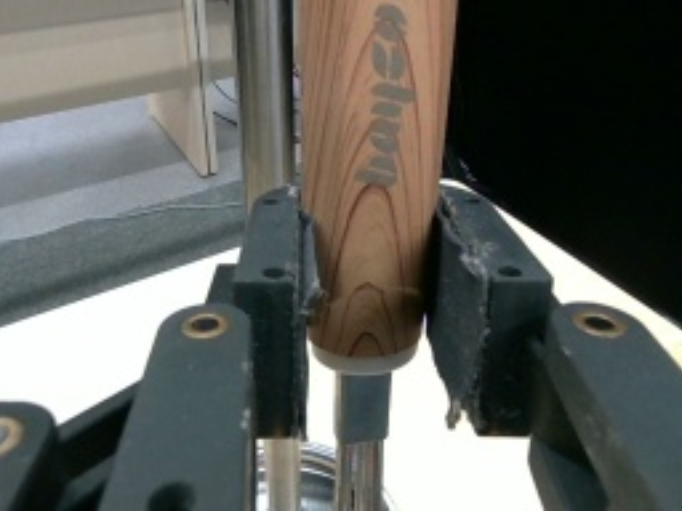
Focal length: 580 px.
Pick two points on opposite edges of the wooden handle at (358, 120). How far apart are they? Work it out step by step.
Real size ≈ 2.3 cm
Opposite edges: (305, 119), (443, 123)
Size in the image = √((443 - 305)² + (123 - 119)²) = 138 px
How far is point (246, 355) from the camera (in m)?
0.07
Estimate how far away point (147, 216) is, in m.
1.67
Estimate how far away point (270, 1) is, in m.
0.17
